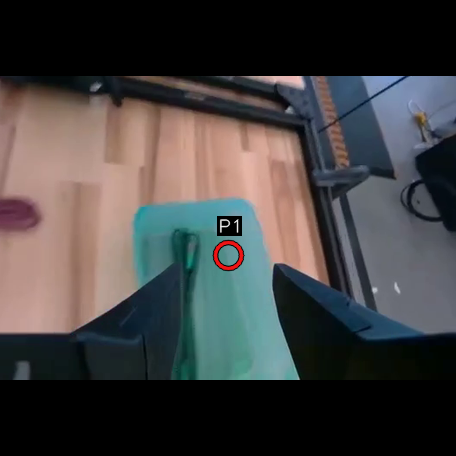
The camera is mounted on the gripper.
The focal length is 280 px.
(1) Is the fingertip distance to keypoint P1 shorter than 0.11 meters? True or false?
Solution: False.
